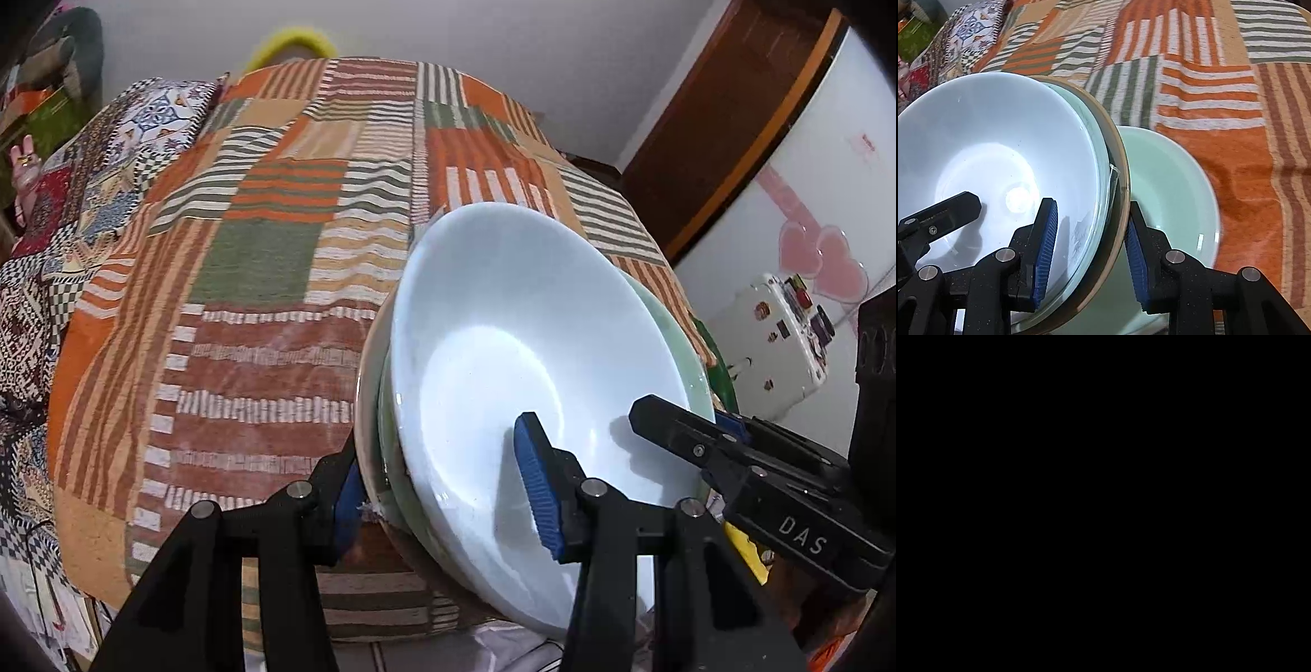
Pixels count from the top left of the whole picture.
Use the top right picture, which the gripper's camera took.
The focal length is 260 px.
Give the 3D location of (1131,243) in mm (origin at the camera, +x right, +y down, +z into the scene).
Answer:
(11, 30, 100)

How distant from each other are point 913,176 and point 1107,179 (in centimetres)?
13.5

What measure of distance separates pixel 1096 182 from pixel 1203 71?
0.796 ft

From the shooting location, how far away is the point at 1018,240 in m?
0.088

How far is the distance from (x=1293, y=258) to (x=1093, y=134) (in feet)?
0.576

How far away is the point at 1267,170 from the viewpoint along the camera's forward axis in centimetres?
18.8

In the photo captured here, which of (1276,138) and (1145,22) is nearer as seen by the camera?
(1276,138)

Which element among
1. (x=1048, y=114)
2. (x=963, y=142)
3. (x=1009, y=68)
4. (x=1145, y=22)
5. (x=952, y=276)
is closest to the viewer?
(x=952, y=276)

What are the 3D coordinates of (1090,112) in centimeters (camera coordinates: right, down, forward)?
(-0.7, -2.8, 13.1)

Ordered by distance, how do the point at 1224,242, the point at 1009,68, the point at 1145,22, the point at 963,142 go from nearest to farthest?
the point at 963,142
the point at 1224,242
the point at 1145,22
the point at 1009,68

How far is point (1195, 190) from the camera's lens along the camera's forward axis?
19.0cm

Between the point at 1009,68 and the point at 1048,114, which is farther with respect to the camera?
the point at 1009,68

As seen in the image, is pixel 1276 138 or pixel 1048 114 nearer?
pixel 1048 114

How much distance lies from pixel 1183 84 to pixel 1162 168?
116 mm

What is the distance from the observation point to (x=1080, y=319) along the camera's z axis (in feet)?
0.574

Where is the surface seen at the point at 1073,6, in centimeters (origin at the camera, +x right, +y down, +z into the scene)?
(-7.1, -39.3, 53.8)

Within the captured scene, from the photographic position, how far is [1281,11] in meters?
0.282

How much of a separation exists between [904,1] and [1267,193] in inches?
73.38

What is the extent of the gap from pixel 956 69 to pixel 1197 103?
2.294 feet

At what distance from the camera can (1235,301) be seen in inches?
2.64

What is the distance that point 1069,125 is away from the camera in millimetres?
125

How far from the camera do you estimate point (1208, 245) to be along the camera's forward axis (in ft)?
0.552

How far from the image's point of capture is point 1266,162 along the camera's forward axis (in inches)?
7.48
